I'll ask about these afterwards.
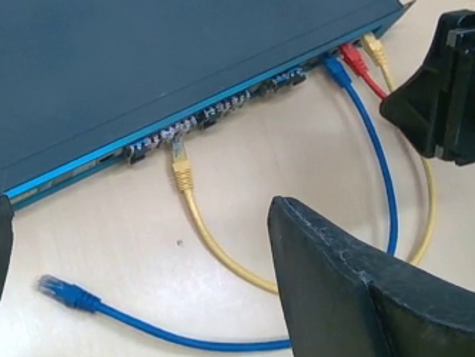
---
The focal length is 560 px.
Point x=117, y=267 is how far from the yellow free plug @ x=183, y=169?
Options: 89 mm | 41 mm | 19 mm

89 mm

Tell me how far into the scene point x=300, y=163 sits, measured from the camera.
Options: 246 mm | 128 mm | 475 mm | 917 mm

475 mm

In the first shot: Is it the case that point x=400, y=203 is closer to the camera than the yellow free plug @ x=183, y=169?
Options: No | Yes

No

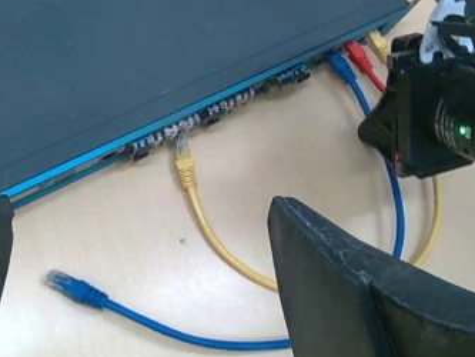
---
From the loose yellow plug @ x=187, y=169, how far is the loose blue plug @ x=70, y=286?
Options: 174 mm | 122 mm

122 mm

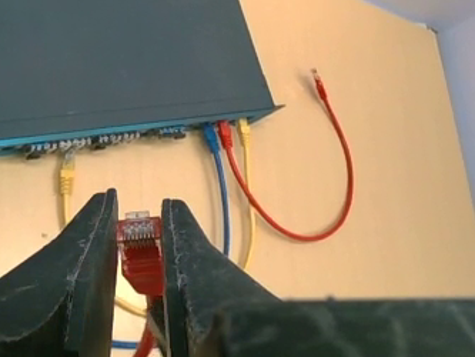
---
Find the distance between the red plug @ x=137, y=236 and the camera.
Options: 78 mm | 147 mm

147 mm

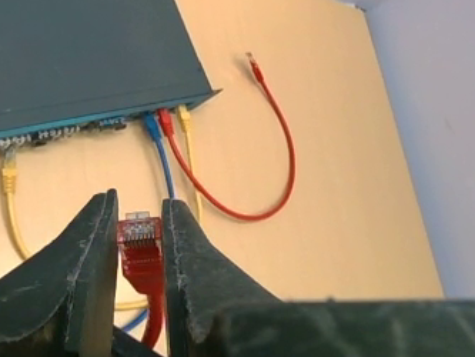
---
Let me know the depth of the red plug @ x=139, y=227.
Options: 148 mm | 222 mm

148 mm

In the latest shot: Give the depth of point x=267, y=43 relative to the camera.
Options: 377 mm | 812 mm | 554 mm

812 mm

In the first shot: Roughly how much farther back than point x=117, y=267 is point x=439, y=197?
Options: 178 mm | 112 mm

112 mm

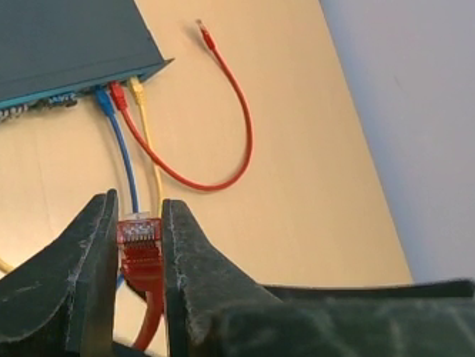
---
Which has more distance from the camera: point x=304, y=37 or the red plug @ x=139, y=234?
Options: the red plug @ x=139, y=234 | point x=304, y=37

point x=304, y=37

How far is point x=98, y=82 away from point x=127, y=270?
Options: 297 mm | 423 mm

423 mm

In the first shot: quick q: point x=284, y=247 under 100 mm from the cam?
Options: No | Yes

No

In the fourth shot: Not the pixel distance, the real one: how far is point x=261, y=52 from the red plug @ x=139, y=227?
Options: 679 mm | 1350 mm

679 mm

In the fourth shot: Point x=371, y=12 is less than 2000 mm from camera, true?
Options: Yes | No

Yes

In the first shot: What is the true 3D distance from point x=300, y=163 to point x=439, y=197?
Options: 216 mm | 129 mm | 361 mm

129 mm

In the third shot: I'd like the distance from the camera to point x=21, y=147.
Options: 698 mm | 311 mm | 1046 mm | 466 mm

466 mm

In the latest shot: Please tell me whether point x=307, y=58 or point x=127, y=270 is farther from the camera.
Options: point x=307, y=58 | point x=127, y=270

point x=307, y=58

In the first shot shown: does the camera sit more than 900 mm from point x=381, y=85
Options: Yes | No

No

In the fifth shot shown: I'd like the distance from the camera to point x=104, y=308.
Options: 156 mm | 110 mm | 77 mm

110 mm

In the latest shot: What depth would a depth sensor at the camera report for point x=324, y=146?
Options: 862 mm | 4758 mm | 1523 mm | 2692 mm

862 mm

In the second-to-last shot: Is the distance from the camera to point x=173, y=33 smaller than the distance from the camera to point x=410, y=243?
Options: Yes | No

Yes

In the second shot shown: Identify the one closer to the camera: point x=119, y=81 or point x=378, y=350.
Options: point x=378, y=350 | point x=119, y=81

point x=378, y=350

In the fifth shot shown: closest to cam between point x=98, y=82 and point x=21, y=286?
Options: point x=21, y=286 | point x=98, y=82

point x=21, y=286

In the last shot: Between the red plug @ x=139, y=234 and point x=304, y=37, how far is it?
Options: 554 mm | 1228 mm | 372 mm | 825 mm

825 mm

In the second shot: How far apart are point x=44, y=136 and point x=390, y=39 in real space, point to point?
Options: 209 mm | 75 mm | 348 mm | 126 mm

348 mm

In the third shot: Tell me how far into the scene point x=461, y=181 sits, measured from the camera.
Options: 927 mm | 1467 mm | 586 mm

927 mm

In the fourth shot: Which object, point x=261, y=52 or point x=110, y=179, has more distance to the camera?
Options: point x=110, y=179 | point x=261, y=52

point x=261, y=52

